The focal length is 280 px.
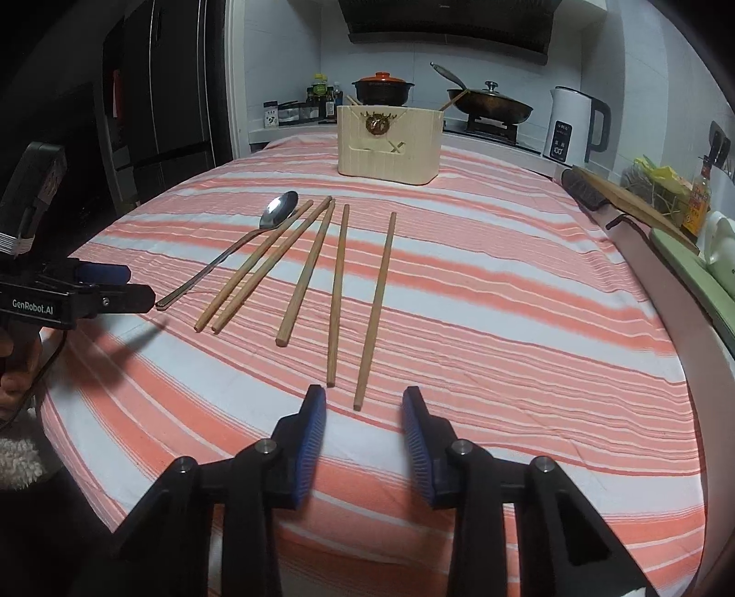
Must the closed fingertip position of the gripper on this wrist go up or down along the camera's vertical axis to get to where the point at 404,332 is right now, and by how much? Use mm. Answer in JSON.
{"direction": "up", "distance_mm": 27}

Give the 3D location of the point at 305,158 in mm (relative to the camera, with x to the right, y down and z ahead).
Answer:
(-128, -358, 553)

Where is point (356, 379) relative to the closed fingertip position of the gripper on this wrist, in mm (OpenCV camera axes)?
(-4, -4, 15)

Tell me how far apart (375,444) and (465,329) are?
0.094 metres

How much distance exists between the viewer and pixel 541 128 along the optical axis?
86.7 centimetres

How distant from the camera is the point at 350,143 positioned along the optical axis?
395mm

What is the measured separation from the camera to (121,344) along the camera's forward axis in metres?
0.151

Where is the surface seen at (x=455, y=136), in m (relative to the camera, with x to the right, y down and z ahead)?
(0.255, -0.500, 0.632)

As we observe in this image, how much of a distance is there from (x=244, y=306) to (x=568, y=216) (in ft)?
1.495

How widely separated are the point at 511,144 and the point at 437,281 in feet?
2.632

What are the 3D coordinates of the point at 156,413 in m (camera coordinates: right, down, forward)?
(-0.110, 0.051, 0.116)

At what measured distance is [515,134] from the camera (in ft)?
2.369

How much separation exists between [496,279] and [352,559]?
21.6cm

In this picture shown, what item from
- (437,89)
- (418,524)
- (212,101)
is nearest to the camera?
(418,524)

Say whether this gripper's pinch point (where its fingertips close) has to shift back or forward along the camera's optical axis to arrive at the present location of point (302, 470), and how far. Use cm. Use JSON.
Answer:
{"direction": "back", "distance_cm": 5.5}

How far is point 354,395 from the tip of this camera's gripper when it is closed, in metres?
0.009

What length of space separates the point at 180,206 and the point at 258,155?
14.91 inches

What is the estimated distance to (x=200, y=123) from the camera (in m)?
0.784

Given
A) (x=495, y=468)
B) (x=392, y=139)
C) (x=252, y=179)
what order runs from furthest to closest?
(x=252, y=179), (x=392, y=139), (x=495, y=468)

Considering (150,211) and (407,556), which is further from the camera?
(150,211)

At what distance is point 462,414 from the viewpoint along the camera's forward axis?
12.7cm

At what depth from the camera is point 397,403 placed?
0.437 ft

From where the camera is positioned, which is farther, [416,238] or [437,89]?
[437,89]

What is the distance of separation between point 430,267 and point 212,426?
0.630 feet

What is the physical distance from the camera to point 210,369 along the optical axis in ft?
0.471

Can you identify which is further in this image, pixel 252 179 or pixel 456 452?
pixel 252 179

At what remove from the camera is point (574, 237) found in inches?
11.32
